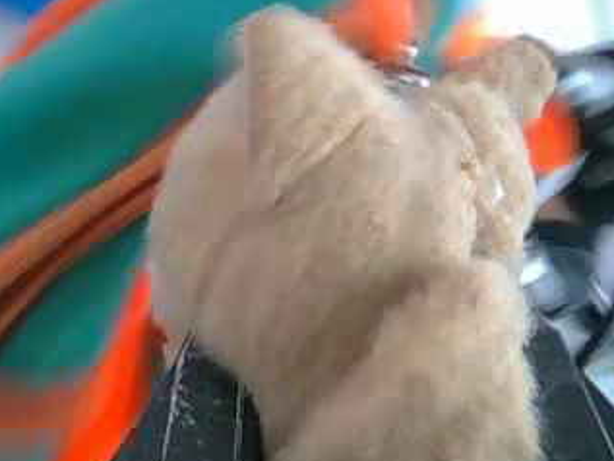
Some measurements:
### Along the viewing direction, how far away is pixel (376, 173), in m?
0.068m

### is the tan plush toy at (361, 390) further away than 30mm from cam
yes

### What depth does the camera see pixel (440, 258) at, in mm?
64mm

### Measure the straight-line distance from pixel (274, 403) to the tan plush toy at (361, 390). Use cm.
1.0cm

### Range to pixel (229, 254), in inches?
2.8in

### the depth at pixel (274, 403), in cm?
6.6cm

